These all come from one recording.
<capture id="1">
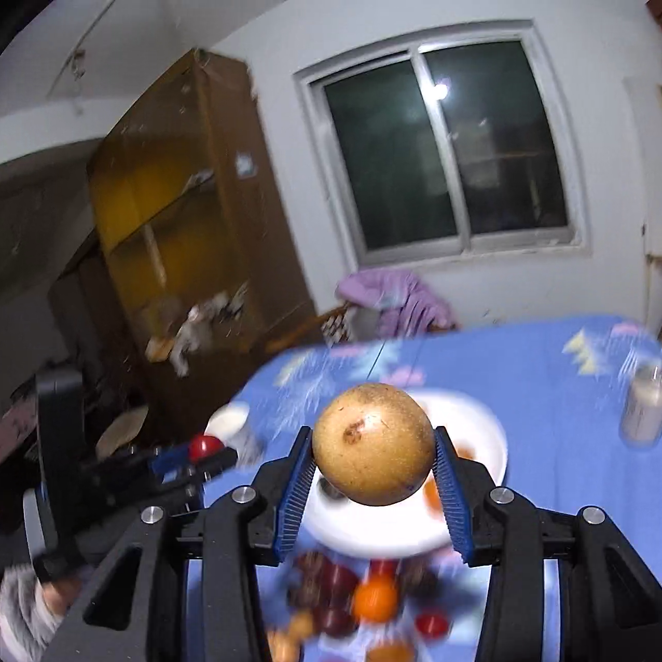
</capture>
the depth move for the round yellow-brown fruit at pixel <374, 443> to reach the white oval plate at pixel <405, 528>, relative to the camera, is farther
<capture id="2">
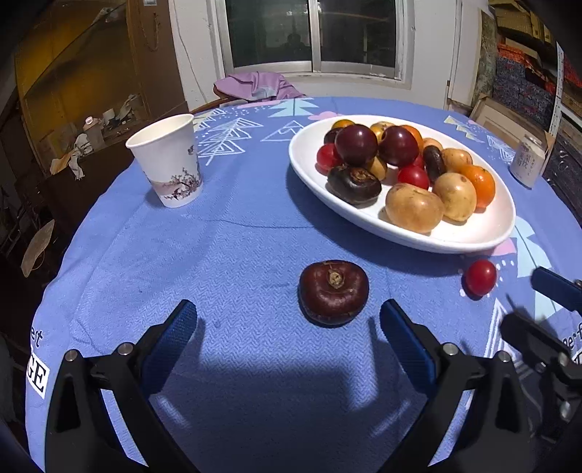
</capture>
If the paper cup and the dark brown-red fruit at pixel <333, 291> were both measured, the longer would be the paper cup.
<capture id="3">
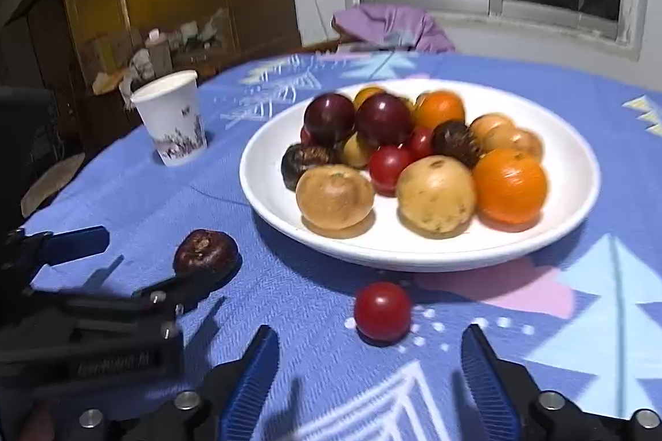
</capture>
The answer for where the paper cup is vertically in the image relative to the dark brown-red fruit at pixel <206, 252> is up.
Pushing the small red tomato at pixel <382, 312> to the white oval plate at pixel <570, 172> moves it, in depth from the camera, farther
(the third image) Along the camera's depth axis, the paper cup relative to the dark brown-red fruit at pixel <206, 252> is farther.
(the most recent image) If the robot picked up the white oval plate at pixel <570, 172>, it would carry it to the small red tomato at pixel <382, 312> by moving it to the left in the frame.
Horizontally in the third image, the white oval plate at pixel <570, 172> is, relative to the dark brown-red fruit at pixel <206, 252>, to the right.
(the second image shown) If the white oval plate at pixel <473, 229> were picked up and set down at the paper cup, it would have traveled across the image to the left.
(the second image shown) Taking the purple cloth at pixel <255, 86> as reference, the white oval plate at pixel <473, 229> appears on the right side in the photo.
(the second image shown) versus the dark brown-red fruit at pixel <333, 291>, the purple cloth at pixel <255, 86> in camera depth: farther
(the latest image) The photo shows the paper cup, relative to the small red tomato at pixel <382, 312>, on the left.
